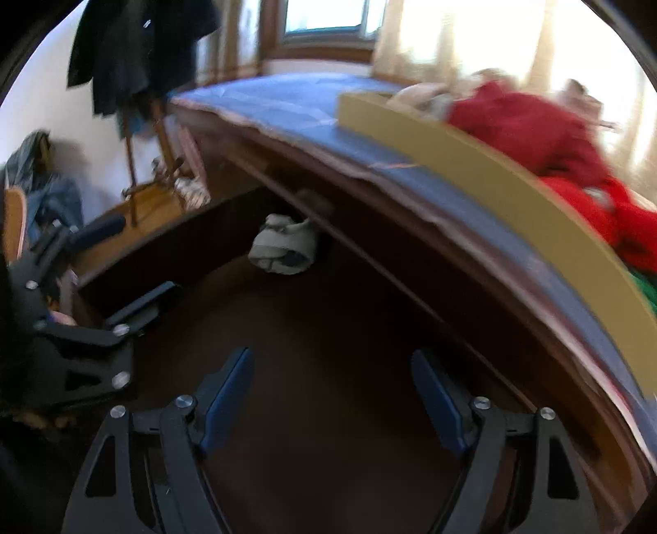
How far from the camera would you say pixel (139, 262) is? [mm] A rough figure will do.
about 182 mm

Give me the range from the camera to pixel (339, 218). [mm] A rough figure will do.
about 148 mm

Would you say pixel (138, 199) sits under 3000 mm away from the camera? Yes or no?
yes

